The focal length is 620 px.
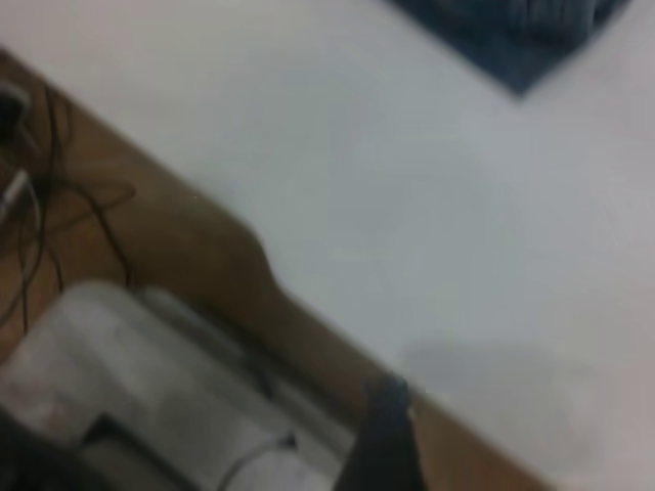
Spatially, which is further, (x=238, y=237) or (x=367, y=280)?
(x=238, y=237)

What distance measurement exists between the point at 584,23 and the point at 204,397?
1.917 feet

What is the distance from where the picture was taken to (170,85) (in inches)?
19.79

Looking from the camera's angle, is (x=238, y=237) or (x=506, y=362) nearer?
(x=506, y=362)

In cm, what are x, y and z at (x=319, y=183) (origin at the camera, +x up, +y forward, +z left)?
(5.2, 47.9, 0.2)

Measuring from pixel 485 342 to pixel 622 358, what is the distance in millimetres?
93

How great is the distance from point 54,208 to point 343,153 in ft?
3.91

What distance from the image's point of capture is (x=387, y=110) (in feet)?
1.57

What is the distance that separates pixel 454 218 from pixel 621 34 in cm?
18.2

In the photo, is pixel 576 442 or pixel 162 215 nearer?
pixel 576 442

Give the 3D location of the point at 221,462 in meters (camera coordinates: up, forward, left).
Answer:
(-0.259, 0.767, 0.123)

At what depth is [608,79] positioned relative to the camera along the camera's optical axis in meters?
0.46

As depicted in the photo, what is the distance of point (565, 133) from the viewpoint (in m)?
0.46

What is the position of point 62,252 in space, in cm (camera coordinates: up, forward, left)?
(-0.2, 146.5, 60.6)

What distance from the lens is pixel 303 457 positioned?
2.495ft

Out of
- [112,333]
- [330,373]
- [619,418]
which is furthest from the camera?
[330,373]

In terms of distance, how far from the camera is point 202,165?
0.49 m

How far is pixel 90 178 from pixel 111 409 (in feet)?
2.72

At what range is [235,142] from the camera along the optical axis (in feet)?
1.61

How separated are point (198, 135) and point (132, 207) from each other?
102.6 cm

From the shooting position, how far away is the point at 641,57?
457 millimetres

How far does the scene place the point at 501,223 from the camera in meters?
0.46

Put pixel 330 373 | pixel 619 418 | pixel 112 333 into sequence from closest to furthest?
pixel 619 418 < pixel 112 333 < pixel 330 373
